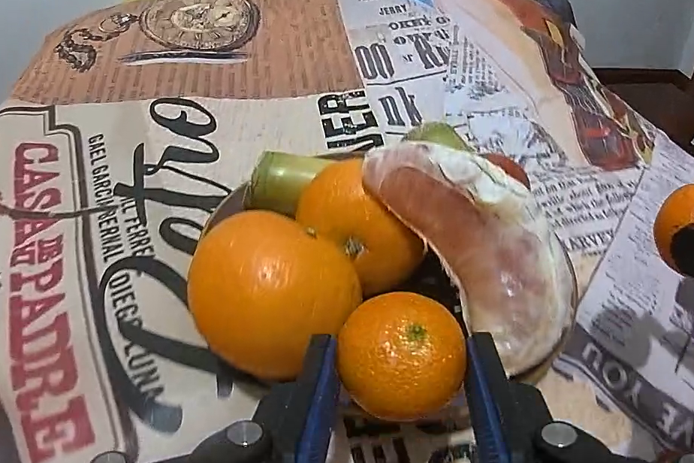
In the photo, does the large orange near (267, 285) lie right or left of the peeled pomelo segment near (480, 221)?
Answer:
Left
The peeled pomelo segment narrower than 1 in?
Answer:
No
